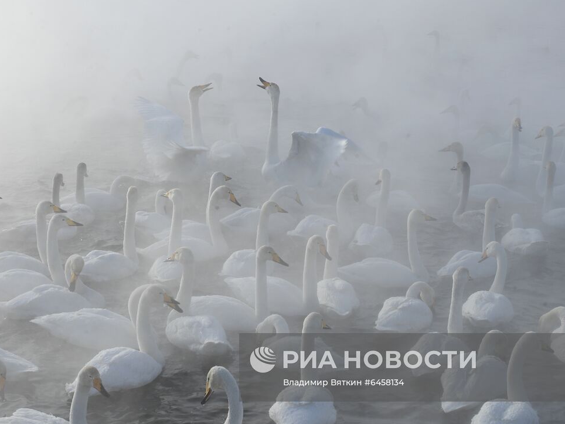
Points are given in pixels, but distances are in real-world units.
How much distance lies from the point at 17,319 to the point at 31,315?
0.28 meters

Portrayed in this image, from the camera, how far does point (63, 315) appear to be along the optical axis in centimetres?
853

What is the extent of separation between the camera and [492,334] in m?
8.28

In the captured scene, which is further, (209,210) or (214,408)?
(209,210)

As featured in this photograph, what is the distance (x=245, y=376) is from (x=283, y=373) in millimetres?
394

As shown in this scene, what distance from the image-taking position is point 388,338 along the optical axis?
9248 millimetres

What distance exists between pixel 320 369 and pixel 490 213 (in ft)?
14.7

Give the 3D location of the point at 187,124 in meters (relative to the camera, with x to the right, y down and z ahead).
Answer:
(-2.27, -2.09, 19.62)

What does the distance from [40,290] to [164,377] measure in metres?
1.94

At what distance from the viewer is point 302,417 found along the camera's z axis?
7268mm

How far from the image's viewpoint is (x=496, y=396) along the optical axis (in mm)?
7756

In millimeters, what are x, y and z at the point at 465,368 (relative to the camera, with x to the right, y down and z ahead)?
(1758, 1510, 8027)

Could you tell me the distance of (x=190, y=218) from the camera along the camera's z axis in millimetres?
13338

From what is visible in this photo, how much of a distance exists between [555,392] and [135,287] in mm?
5160

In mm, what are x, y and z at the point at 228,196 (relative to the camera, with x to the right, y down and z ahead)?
(-755, -221, 11407)

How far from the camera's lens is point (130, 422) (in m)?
7.41

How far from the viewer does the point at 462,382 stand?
25.7ft

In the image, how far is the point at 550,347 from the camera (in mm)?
8954

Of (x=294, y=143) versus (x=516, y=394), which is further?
(x=294, y=143)

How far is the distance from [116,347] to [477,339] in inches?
157

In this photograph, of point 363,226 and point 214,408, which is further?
point 363,226
